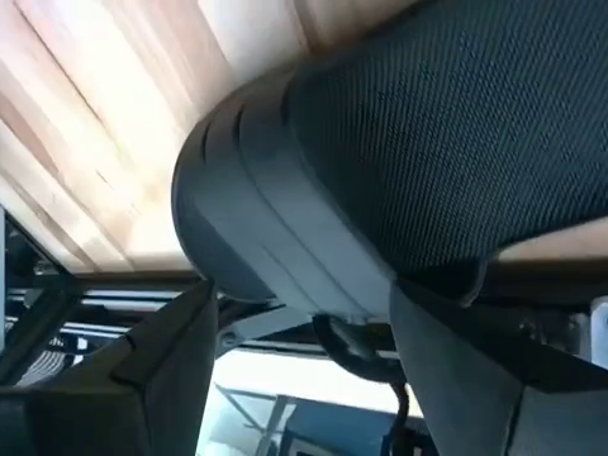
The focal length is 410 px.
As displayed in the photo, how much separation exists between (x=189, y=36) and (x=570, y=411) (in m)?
0.172

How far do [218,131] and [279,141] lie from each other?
0.112 feet

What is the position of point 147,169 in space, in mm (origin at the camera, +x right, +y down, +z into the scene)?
(-92, -35, 236)

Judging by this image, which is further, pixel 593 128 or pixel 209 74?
pixel 209 74

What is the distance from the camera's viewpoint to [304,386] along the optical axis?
0.335m

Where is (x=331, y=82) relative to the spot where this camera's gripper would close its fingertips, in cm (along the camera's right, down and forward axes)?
(0.5, -5.8, 0.7)

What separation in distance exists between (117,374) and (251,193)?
0.080 metres

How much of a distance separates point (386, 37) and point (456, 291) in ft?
0.314

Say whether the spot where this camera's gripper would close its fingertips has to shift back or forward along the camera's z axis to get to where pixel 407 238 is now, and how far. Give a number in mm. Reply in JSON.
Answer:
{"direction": "forward", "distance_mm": 34}

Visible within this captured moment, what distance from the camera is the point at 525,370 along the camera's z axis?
65mm

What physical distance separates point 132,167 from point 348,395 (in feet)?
0.739

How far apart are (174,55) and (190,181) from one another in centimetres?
6.3

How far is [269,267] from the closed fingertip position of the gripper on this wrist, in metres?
0.056

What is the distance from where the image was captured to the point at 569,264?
0.615ft

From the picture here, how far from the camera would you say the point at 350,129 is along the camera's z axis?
122mm

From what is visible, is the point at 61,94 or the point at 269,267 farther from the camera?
the point at 61,94

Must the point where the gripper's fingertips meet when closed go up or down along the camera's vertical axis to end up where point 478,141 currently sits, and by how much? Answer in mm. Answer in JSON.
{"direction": "up", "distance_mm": 44}

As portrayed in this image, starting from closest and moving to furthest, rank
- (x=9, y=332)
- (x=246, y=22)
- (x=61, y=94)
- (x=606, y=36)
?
(x=606, y=36) → (x=246, y=22) → (x=61, y=94) → (x=9, y=332)

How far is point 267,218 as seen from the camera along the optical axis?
0.441 feet

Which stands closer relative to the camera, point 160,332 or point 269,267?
point 160,332

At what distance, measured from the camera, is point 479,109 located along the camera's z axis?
123 mm

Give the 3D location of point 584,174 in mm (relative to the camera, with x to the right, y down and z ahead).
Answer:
(85, -16, 130)

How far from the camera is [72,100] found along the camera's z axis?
0.706 ft

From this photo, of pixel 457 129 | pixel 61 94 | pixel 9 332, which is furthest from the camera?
pixel 9 332

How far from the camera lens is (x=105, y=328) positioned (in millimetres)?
356

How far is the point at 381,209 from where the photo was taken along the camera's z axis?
0.134 meters

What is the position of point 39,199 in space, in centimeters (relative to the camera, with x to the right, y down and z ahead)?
(-20.5, -2.2, 30.3)
